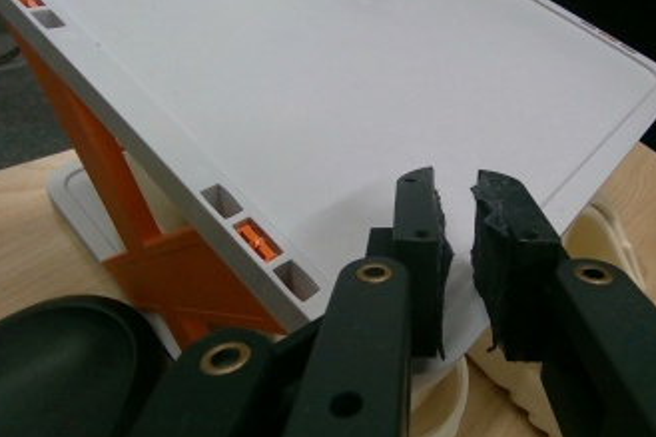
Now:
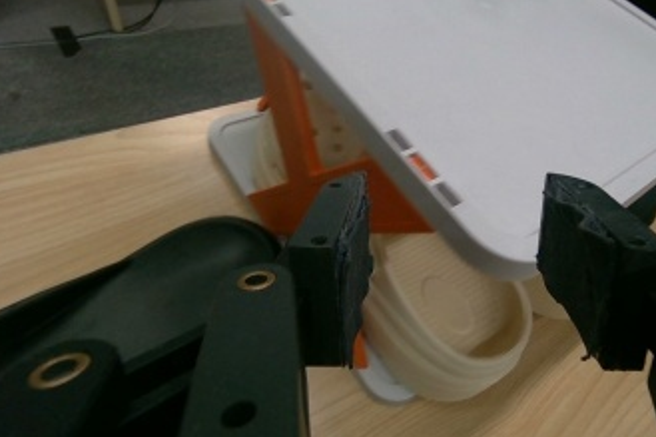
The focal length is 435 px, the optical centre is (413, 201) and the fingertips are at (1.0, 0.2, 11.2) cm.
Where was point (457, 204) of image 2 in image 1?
[312, 295]
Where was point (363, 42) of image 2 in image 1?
[184, 60]
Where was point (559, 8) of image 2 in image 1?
out of view
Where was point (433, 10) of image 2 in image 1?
[292, 12]
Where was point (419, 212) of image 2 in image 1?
[263, 305]
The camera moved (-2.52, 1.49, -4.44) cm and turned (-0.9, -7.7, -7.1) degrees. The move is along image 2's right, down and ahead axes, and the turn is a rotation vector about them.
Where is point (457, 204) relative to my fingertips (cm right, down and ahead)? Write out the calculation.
In image 1: (312, 295)
Lens distortion: small
Corrected for the turn = (312, 295) rotated by (0.9, 7.7, 7.1) degrees = (362, 277)
Parallax in x = 362 - 457 = -95 px
Pixels from centre = 362 - 413 = -51 px
Depth = (focal length · move right - pixels from centre · move ahead) / parallax = (435 · (-2.52) - (-51) · (-4.44)) / (-95) = (-1096.2 - 226.44) / (-95) = -1322.64 / (-95) = 13.9 cm
Right of the camera = (x - centre x) · depth / focal length = (457 - 413) · 13.9 / 435 = 1.4 cm
Down from the camera = (y - centre y) · depth / focal length = (204 - 201) · 13.9 / 435 = 0.1 cm
Offset = (right, down, depth) - fingertips = (1.4, 0.1, 13.9) - (1.0, 0.2, 11.2) = (0.4, -0.1, 2.7) cm
Between the fingers? no
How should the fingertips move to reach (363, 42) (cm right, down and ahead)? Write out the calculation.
In image 1: (184, 60)
Lens distortion: small
Corrected for the turn = (184, 60) rotated by (0.9, 7.7, 7.1) degrees = (271, 38)
Parallax in x = 271 - 363 = -92 px
Pixels from centre = 271 - 413 = -142 px
Depth = (focal length · move right - pixels from centre · move ahead) / parallax = (435 · (-2.52) - (-142) · (-4.44)) / (-92) = (-1096.2 - 630.48) / (-92) = -1726.68 / (-92) = 18.8 cm
Right of the camera = (x - centre x) · depth / focal length = (363 - 413) · 18.8 / 435 = -2.2 cm
Down from the camera = (y - centre y) · depth / focal length = (42 - 201) · 18.8 / 435 = -6.9 cm
Offset = (right, down, depth) - fingertips = (-2.2, -6.9, 18.8) - (1.0, 0.2, 11.2) = (-3.2, -7.1, 7.6) cm
Between the fingers? no
